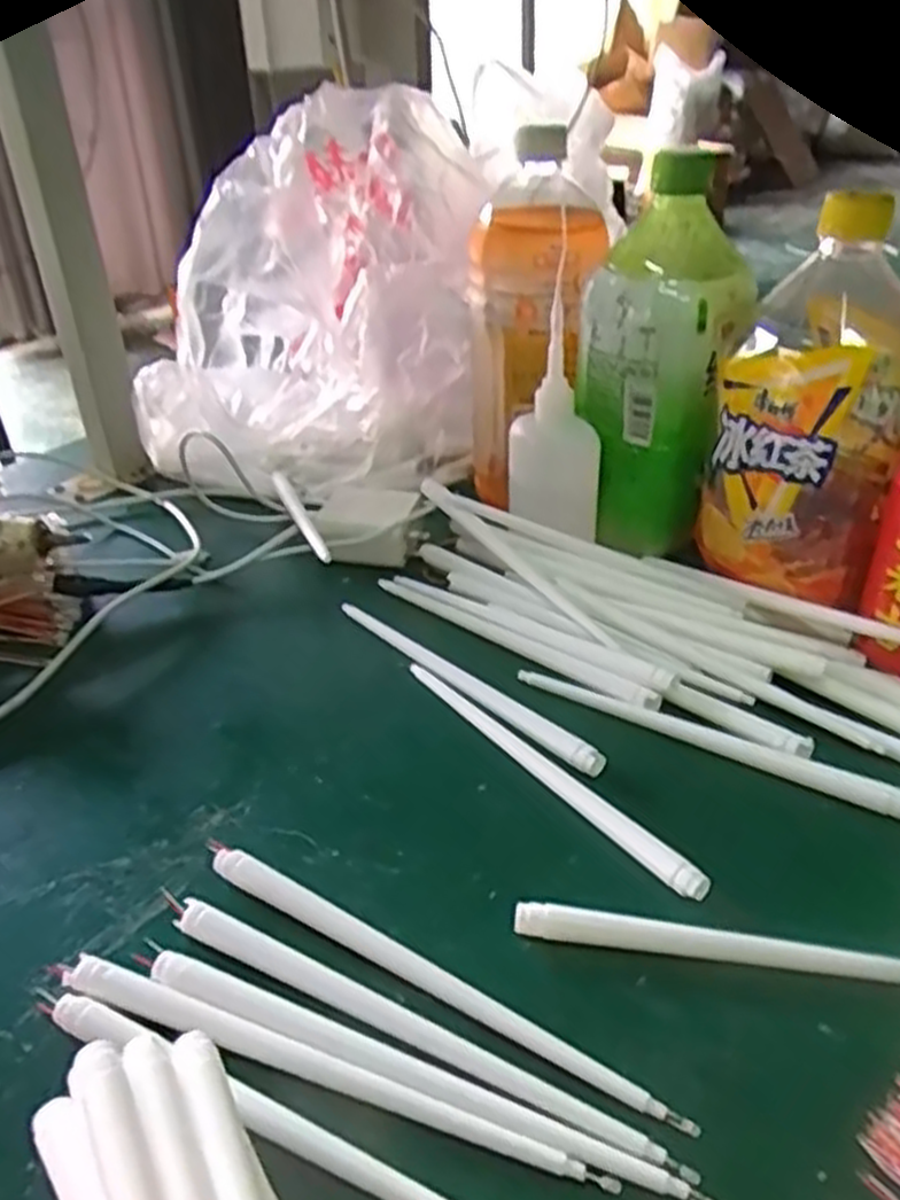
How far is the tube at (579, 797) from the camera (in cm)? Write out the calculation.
Endpoints: (413, 663), (705, 896)
Physical size ≈ 16.3 cm
Apparent size = sqrt((705 - 413)^2 + (896 - 663)^2) = 374 px
Focal length ≈ 890 px
Depth = focal length * physical size / apparent size = 890 * 16.3 / 374 = 38.8 cm
